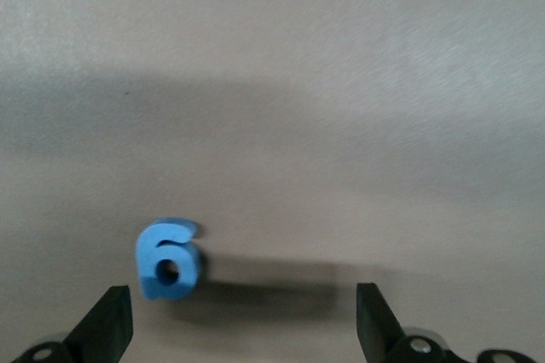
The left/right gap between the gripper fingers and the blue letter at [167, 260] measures 0.032 m left.
